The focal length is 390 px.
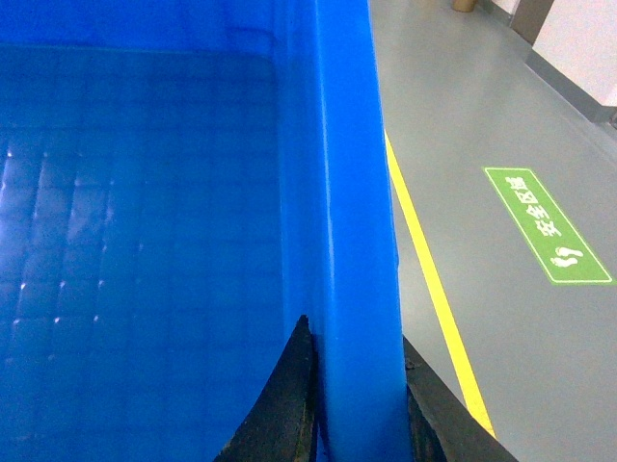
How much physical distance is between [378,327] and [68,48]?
307 mm

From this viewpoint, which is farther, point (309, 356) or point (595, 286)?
point (595, 286)

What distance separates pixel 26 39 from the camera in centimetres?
26.3

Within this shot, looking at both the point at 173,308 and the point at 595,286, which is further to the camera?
the point at 595,286

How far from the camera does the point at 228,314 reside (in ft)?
0.74

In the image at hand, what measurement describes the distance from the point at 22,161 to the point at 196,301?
14.6 cm

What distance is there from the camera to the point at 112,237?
23.3 cm

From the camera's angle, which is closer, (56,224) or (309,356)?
(309,356)

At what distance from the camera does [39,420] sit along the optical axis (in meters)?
0.20

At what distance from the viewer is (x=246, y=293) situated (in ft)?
0.76

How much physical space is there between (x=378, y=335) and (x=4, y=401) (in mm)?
226

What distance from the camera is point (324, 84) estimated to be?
8.8cm

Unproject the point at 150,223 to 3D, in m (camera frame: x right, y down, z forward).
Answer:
(-0.103, -0.009, 0.238)

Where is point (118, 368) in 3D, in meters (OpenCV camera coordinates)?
(-0.109, 0.072, 0.211)

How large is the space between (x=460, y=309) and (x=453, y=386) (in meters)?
0.29

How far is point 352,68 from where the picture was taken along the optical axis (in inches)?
3.57

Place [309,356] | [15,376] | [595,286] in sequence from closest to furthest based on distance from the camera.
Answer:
[309,356]
[15,376]
[595,286]

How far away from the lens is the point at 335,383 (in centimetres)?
7.2

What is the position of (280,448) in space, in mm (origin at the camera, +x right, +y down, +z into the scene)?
(-6, 33, 61)

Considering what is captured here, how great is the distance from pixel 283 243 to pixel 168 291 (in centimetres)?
7.3

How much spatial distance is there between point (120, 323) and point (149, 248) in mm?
46

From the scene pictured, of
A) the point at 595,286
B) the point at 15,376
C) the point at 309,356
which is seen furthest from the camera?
the point at 595,286

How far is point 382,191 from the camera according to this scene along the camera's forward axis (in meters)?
0.08
